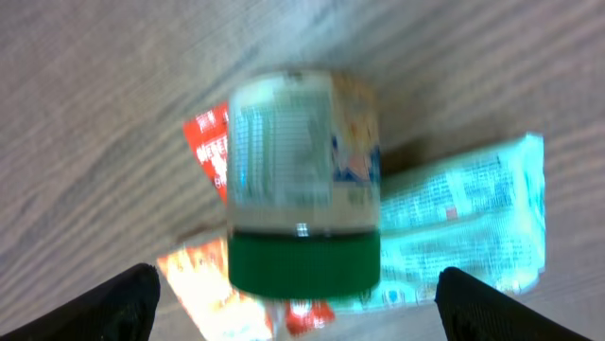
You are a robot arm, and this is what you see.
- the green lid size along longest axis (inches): 2.4
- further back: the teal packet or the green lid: teal packet
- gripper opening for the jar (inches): 2.3
